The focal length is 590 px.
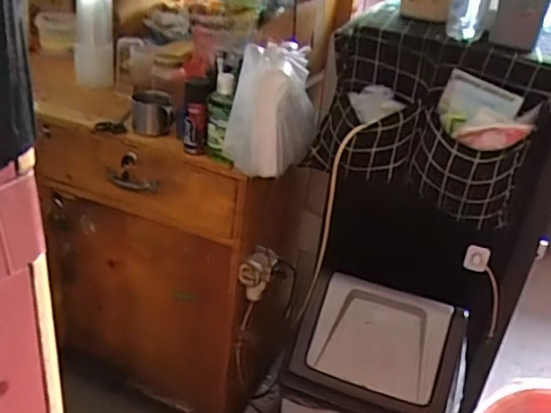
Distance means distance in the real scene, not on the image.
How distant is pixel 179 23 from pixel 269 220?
0.712 meters

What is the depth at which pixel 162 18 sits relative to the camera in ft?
5.478

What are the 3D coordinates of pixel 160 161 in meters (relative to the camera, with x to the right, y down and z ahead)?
(-0.248, -0.097, 1.269)

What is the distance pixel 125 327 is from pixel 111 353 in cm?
12.3

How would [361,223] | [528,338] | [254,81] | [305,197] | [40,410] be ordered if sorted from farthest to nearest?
[528,338]
[305,197]
[361,223]
[254,81]
[40,410]

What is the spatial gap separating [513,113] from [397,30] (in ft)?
0.849

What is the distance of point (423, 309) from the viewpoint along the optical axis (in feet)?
3.571

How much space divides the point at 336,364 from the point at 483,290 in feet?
1.288

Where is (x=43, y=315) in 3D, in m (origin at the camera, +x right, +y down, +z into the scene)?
(-0.120, 0.057, 0.306)

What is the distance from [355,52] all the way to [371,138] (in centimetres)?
17.6

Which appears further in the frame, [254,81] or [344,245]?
[344,245]

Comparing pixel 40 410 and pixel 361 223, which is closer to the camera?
pixel 40 410

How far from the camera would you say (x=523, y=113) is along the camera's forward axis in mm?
1016

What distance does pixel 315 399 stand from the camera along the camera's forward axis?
1.101 metres

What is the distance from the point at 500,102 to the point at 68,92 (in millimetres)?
1040

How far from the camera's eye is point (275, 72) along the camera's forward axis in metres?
1.069

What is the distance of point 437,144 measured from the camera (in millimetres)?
1069

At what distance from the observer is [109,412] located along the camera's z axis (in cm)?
174.5

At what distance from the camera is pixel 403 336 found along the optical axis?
1.084m

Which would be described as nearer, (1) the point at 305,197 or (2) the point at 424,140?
(2) the point at 424,140

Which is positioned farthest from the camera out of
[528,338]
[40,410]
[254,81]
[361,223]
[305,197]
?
[528,338]

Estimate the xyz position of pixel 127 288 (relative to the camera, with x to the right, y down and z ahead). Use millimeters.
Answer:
(-386, 215, 1542)

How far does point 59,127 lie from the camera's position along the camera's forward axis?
4.496 ft
